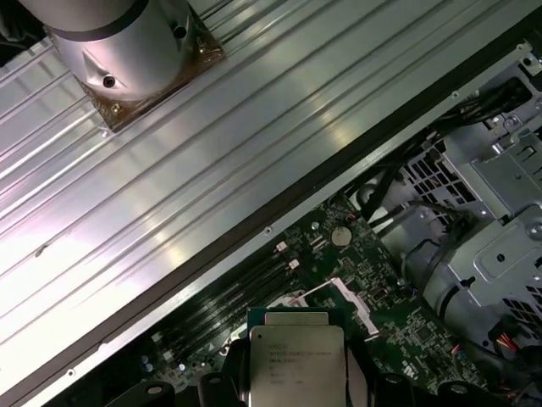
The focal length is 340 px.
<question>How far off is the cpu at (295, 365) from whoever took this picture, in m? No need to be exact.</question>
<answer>Roughly 0.15 m.</answer>
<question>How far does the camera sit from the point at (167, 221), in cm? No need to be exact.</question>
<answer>Roughly 38 cm.</answer>
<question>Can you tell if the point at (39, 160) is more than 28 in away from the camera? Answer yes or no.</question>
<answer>No.</answer>
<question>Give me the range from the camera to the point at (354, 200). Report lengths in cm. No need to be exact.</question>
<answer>Roughly 36 cm.</answer>
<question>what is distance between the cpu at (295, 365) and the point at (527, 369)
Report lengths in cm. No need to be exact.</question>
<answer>Roughly 26 cm.</answer>
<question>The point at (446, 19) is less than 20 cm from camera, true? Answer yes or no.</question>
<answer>No.</answer>
